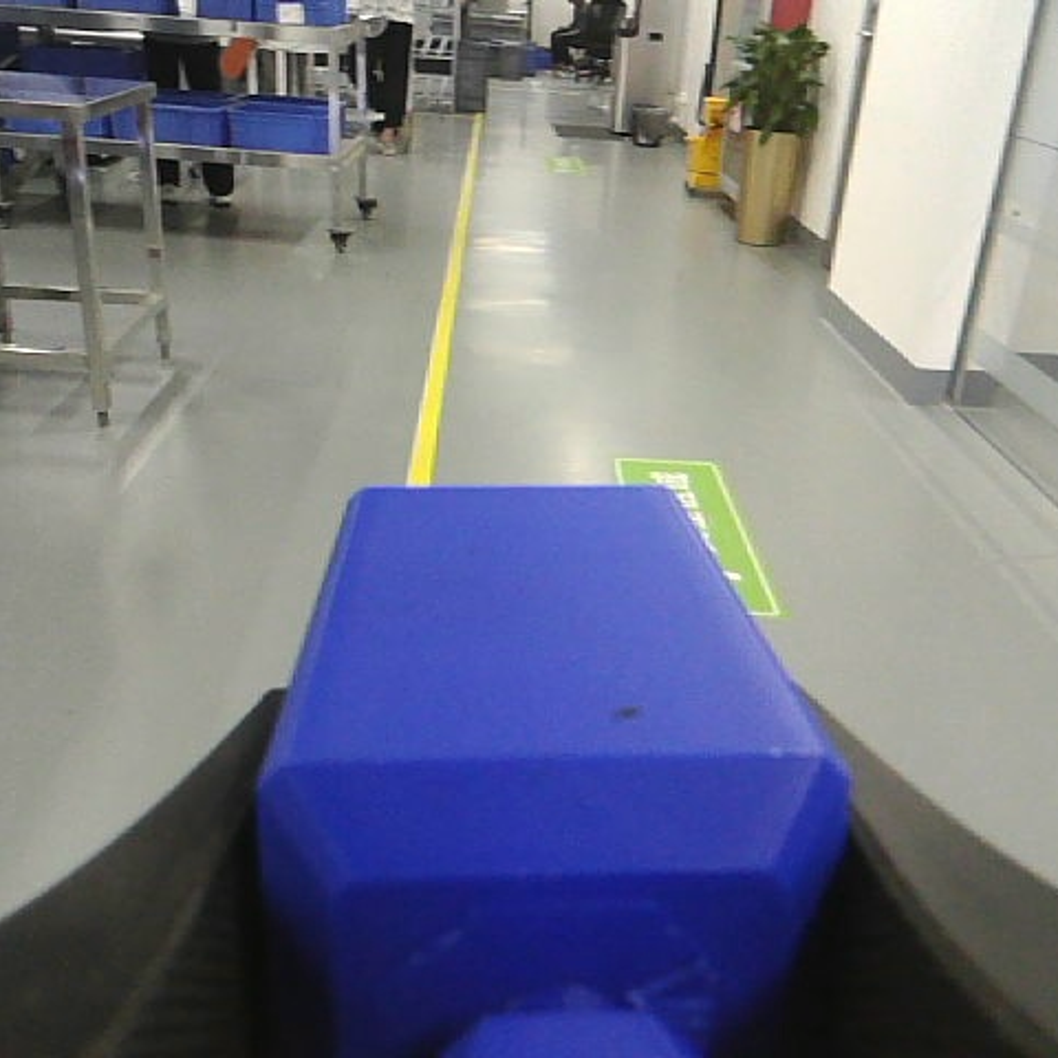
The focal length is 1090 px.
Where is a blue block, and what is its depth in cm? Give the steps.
Pixel: (554, 783)
Edge pixels: (260, 775), (842, 764)
Size in the image = √((842 - 260)² + (775 - 764)²) = 582 px
Real size ≈ 4.8 cm
Distance from the camera = focal length · real size / size in the image = 1090 · 4.8 / 582 = 9.0 cm
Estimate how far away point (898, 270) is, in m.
3.52
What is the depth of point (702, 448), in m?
2.90
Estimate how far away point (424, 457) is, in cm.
272.6
